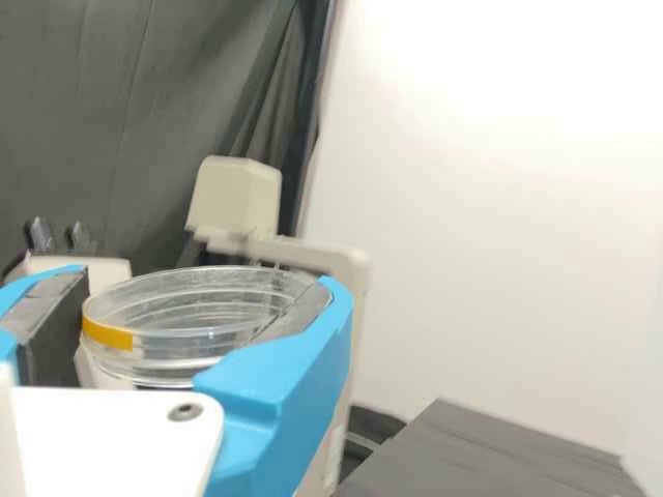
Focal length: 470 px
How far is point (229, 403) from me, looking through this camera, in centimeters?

About 7.1 cm from the camera.

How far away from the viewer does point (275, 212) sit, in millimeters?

About 384 mm.

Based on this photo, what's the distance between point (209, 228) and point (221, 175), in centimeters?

Straight line: 4.2 cm.

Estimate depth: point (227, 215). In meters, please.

0.357 m or so.

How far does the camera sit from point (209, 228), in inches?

Estimated at 14.2 in.

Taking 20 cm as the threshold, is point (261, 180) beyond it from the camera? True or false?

true

